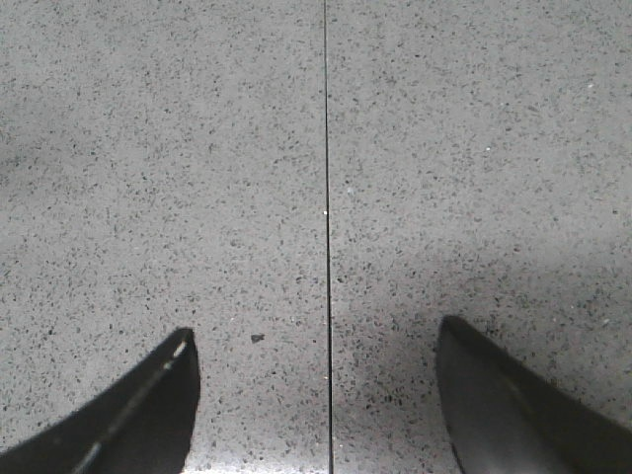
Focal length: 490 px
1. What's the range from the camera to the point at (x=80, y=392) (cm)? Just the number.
27.4
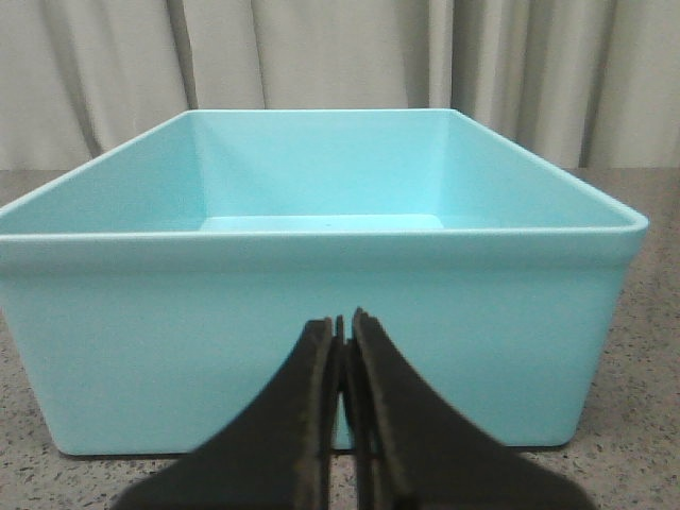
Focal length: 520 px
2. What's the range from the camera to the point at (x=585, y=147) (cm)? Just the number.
69.8
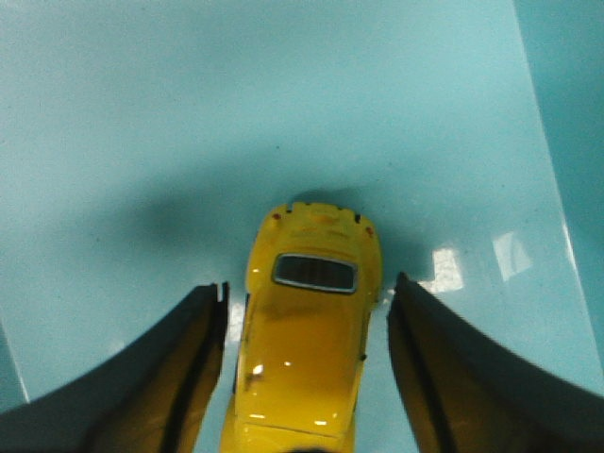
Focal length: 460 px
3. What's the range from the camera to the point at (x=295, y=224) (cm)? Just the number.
15.8
